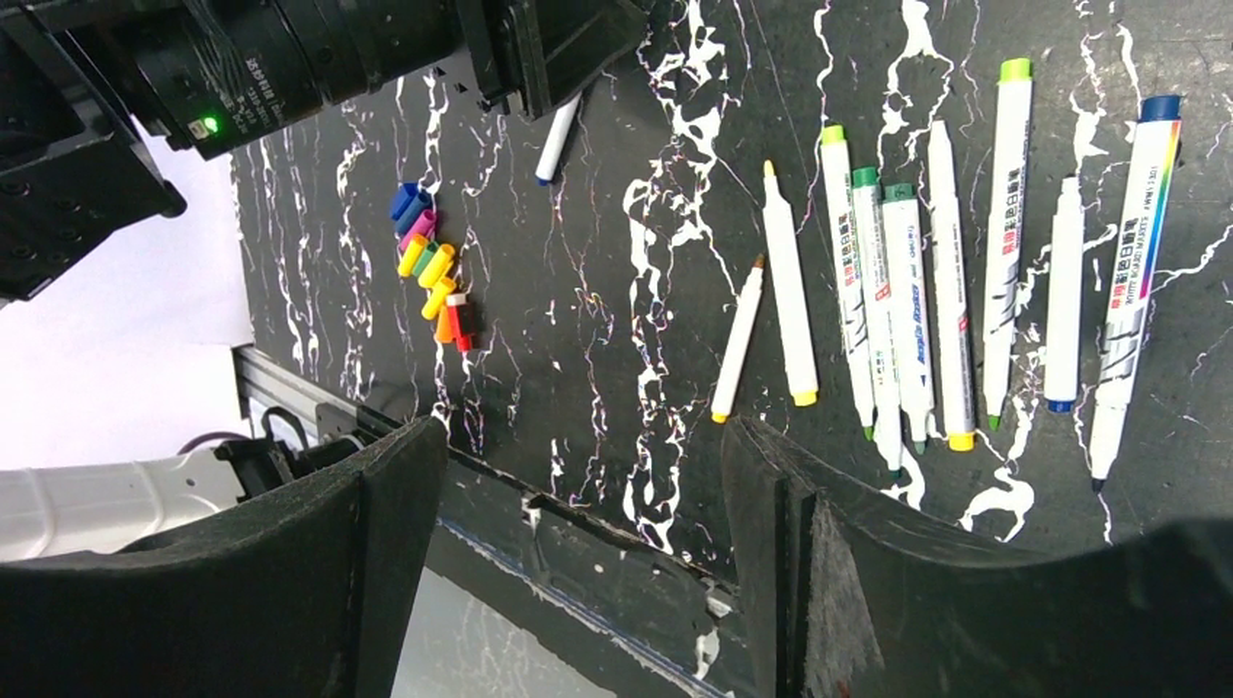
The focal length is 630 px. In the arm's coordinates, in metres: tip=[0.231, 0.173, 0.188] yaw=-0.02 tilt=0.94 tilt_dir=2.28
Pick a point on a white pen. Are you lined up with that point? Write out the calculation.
White pen: pixel (1158, 130)
Going straight down, the gripper lands at: (851, 330)
Gap right in the image ≈ 0.091 m
Gap up in the image ≈ 0.076 m
Image right, in the arm's axes = (cos(yaw), sin(yaw)) = (cos(-0.02), sin(-0.02)) = (1.000, -0.020)
Image up, in the arm's axes = (-sin(yaw), cos(yaw)) = (0.020, 1.000)
Move = gap right * image right + gap up * image up = 0.091 * (1.000, -0.020) + 0.076 * (0.020, 1.000) = (0.093, 0.074) m
Target = tip + move = (0.231, 0.173) + (0.093, 0.074) = (0.324, 0.247) m
Distance to move = sqrt(0.093^2 + 0.074^2) = 0.119 m
Lined up (within 0.02 m)? 0.119 >= 0.02, so no
